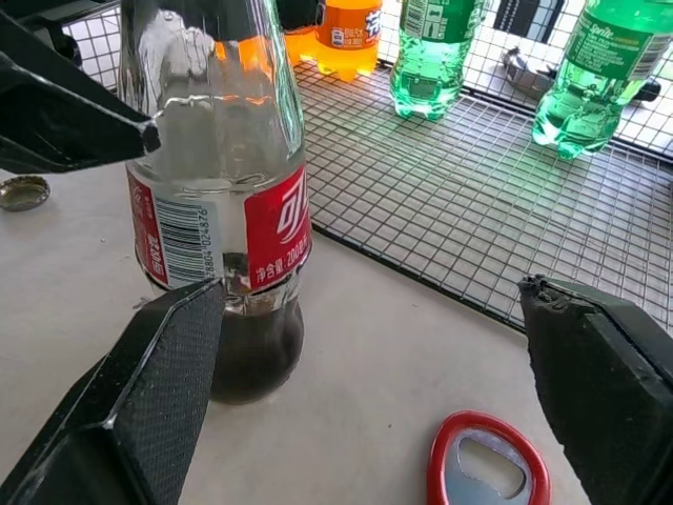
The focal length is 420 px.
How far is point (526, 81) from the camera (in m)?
0.42
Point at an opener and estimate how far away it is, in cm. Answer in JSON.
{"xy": [489, 475], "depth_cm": 15.8}
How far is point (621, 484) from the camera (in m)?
0.06
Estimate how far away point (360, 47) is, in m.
0.37
